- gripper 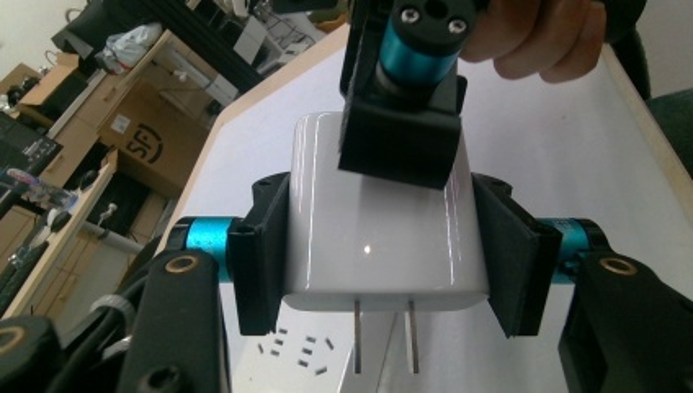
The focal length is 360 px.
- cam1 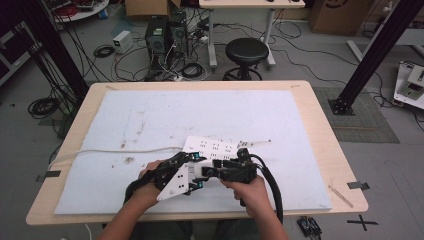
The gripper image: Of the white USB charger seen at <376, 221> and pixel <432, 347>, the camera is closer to the white USB charger seen at <376, 221>.
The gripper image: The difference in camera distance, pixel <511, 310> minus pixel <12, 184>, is -120.8cm.
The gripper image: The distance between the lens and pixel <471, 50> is 14.1cm.
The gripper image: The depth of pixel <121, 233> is 230.8cm.
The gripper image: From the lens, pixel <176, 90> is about 257.7cm away.
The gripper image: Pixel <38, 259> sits 119.9cm from the camera.
